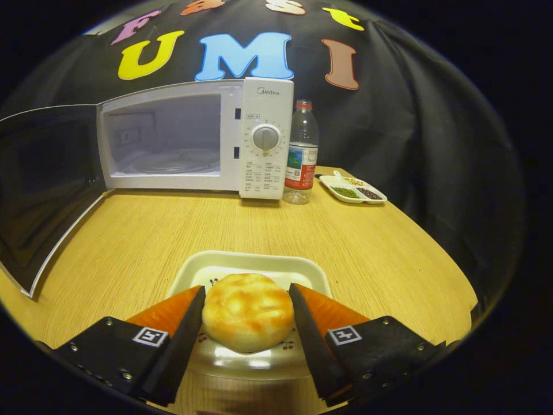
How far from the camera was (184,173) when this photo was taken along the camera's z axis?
345 millimetres

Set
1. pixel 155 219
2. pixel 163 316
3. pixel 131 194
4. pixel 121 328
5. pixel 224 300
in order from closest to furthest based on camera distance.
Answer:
pixel 121 328
pixel 163 316
pixel 224 300
pixel 155 219
pixel 131 194

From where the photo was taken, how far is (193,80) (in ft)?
1.492

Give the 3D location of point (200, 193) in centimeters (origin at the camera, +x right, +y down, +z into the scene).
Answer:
(-16.2, -3.6, 37.9)

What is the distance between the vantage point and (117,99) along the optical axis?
18.3 centimetres

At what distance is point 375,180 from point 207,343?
79.7cm

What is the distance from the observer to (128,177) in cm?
31.3

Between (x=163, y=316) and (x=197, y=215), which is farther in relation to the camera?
(x=197, y=215)

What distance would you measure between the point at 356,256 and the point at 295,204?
17.3 centimetres

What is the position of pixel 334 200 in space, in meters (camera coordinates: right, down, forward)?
(0.129, -0.019, 0.406)

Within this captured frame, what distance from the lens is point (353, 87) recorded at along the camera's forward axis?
1.703 ft

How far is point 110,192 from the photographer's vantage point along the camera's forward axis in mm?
335

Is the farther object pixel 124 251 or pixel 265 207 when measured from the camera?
pixel 265 207

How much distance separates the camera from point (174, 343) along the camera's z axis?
0.055 m

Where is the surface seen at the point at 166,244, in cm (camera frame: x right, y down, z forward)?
(-15.0, 5.9, 22.3)

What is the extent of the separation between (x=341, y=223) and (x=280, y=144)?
7.20 inches

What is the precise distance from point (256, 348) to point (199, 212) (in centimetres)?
26.9

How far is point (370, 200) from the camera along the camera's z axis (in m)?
0.404

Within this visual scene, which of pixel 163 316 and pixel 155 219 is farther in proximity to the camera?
pixel 155 219

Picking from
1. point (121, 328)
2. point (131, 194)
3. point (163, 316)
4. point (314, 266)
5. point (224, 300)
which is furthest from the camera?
point (131, 194)

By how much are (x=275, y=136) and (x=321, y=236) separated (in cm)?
18.7

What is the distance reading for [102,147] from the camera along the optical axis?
23.8cm

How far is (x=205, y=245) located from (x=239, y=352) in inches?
6.57
